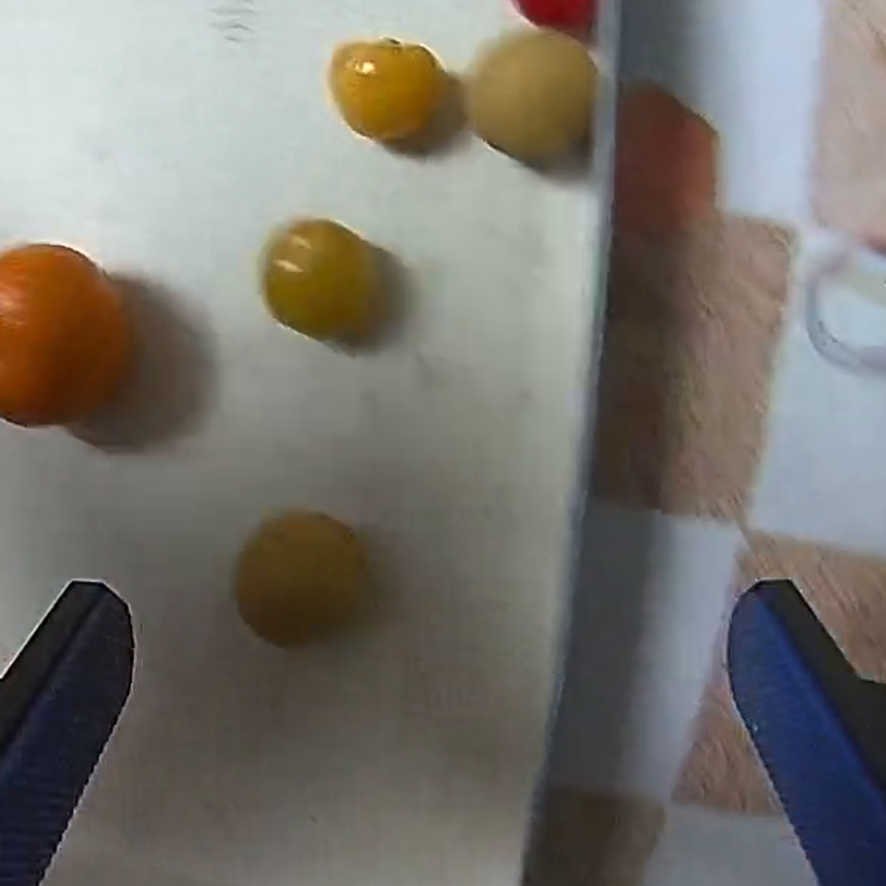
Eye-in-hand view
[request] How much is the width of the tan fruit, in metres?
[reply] 0.026
